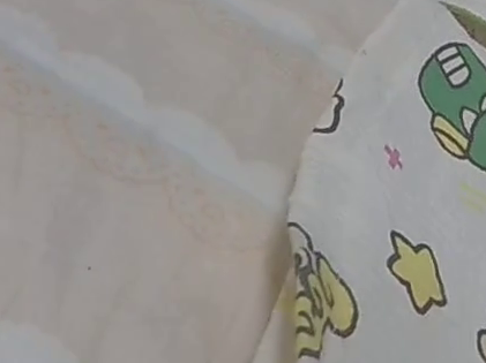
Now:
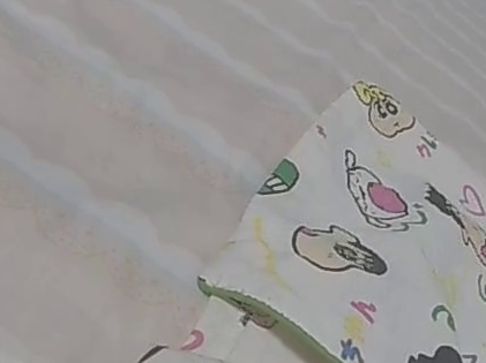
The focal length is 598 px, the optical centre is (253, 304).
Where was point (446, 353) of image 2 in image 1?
out of view
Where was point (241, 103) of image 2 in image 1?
out of view
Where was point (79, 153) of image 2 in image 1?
out of view
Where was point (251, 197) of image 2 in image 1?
out of view
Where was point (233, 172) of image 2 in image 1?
out of view
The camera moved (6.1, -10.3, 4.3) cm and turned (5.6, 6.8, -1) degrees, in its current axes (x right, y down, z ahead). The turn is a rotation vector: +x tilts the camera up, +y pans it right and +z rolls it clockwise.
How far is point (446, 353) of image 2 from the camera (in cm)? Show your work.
In image 1: out of view, so can't triangulate
Depth by eye: about 24.6 cm
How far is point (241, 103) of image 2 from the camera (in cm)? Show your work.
In image 1: out of view, so can't triangulate
Depth by eye: about 30.4 cm
